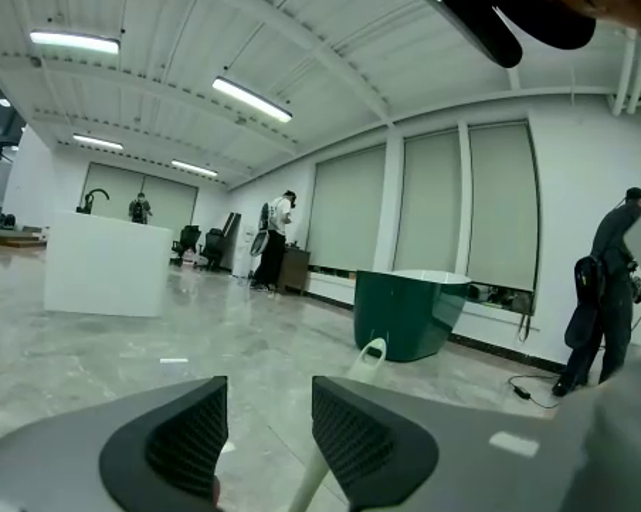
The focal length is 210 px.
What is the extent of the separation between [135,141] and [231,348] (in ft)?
16.44

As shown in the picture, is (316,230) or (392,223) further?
(316,230)

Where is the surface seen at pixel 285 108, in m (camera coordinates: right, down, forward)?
(-0.433, -2.264, 2.953)

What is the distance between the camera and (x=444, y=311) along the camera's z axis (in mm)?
1319

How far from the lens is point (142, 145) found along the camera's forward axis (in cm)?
350.3

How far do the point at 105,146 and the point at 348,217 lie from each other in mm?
5763

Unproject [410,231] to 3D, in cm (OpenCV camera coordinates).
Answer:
(115.4, -31.5, 276.1)

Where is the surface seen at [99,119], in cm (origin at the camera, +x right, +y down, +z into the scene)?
(-409.7, -292.5, 248.9)

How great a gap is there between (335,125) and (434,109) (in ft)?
5.00

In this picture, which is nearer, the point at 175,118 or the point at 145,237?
the point at 145,237

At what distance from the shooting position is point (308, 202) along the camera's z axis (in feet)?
12.99

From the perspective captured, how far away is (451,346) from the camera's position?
181.5 cm

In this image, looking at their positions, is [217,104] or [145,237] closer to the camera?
[145,237]

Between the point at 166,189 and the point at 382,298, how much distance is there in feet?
19.84

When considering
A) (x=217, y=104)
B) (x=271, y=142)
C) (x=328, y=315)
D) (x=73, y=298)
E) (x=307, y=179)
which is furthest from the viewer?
(x=307, y=179)

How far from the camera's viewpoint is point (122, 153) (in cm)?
372.8

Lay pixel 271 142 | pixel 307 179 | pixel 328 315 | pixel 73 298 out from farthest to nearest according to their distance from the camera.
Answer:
pixel 307 179, pixel 271 142, pixel 328 315, pixel 73 298

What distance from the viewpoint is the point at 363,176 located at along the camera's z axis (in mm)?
3351

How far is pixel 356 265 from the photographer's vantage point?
3208 mm

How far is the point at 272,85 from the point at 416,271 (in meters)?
2.90

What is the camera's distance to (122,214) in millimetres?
4015

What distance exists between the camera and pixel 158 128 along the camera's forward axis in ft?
10.52

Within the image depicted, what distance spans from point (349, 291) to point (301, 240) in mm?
1415
